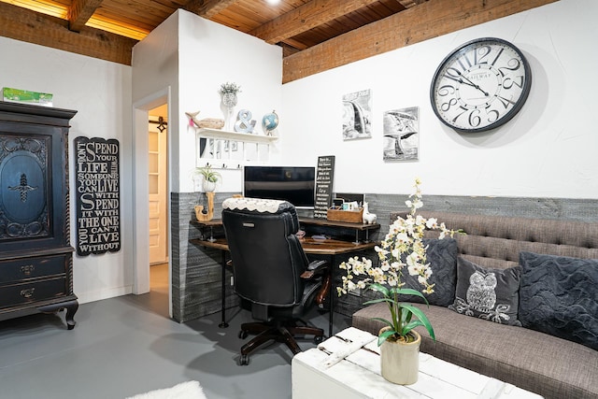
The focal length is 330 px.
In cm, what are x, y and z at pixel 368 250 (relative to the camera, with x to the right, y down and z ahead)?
(66, 48, 313)

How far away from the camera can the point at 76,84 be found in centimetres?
357

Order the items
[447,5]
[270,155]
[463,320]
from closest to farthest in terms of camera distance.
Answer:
1. [463,320]
2. [447,5]
3. [270,155]

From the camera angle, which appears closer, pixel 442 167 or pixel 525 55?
pixel 525 55

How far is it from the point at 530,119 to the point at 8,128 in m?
4.03

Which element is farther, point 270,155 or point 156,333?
point 270,155

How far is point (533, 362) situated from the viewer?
158 cm

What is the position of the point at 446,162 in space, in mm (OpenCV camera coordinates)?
(1189, -302, 2684)

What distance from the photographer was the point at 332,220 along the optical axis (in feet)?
10.5

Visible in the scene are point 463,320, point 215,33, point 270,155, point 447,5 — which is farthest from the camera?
point 270,155

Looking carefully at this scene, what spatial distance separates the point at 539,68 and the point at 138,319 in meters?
3.90

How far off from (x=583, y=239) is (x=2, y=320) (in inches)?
174

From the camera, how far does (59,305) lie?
294cm

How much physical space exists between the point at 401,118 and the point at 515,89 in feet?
2.86

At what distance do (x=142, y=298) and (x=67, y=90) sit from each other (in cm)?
240

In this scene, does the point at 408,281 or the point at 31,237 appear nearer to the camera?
the point at 408,281

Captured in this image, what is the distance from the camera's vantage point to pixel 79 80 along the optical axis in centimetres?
360

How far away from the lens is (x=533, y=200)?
2273 mm

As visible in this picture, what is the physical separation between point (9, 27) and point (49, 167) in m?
1.50

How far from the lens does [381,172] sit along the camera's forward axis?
308 cm

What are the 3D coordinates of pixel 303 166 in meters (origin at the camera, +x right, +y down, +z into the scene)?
(0.05, -0.35, 3.59)

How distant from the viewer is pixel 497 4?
7.88ft

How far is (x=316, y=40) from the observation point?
13.4 feet
